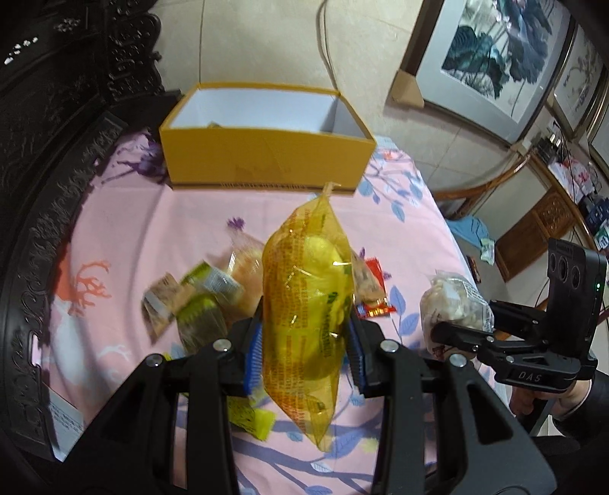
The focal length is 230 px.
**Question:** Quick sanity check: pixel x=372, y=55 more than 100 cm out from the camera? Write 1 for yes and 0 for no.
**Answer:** 0

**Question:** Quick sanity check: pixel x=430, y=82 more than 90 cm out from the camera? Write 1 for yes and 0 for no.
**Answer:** 0

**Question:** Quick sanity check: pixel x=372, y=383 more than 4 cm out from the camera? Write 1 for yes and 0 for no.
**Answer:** 1

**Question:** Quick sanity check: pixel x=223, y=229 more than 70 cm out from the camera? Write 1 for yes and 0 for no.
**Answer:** 0

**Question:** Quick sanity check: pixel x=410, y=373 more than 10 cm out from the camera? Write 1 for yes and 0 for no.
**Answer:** 0

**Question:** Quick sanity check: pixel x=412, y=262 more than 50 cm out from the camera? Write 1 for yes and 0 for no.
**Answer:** 0

